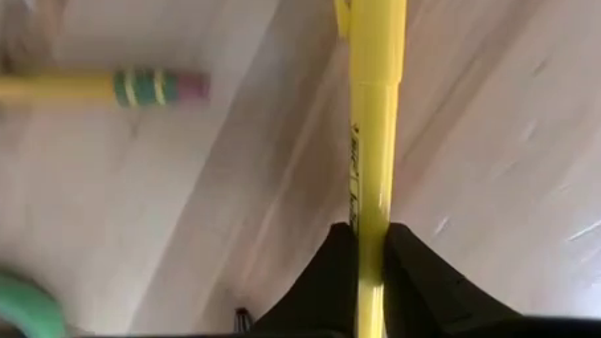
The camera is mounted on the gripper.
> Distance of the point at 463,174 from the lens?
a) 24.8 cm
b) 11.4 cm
b)
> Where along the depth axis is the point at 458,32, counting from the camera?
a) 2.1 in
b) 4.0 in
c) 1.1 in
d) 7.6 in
b)
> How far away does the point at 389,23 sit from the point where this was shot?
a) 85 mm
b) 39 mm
a)
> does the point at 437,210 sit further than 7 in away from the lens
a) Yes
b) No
b)
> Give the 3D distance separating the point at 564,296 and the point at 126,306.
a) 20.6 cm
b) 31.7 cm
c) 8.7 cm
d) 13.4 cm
d)
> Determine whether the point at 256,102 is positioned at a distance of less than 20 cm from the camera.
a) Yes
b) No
a)
